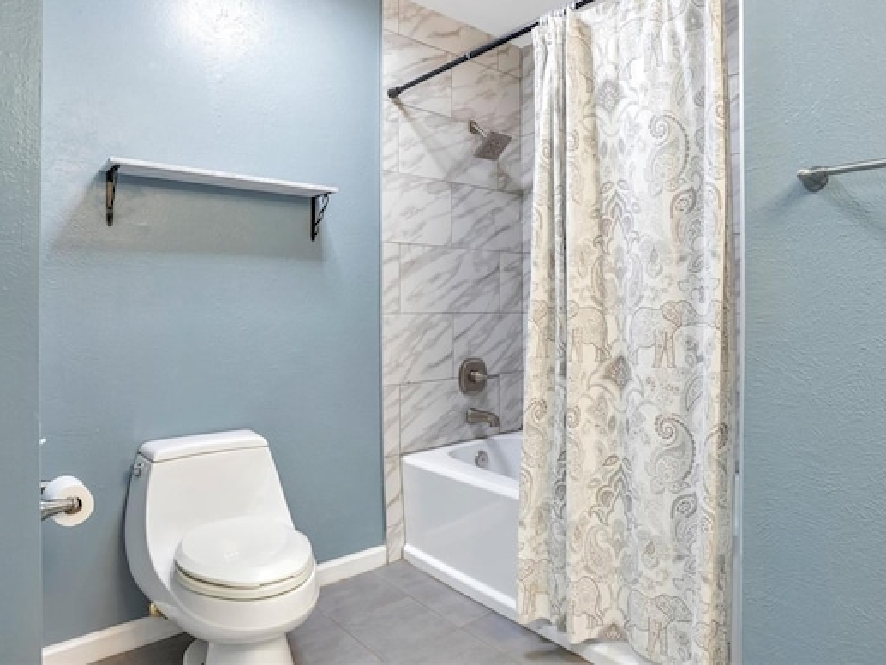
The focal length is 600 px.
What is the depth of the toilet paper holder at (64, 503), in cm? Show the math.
Edge pixels: (39, 503), (81, 503)
Actual span ≈ 6.4 cm
Apparent span = 81 - 39 = 42 px
Distance = focal length * actual span / apparent span = 600 * 6.4 / 42 = 91.4 cm
